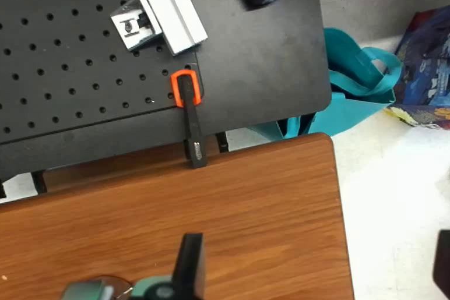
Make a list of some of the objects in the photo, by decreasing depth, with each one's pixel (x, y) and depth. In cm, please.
- teal bag: [360, 91]; 102.0 cm
- orange black clamp: [186, 90]; 46.8 cm

